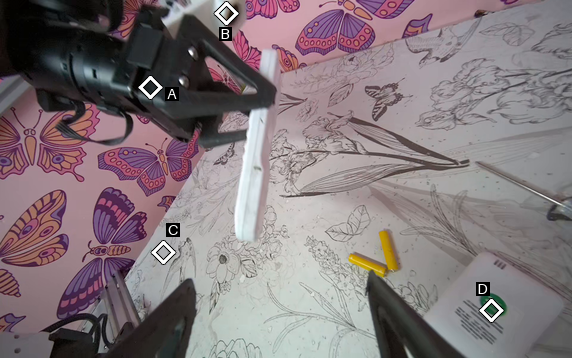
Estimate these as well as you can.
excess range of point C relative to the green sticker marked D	13.3 in
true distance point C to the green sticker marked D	22.9 in
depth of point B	7.4 in
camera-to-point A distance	5.1 in
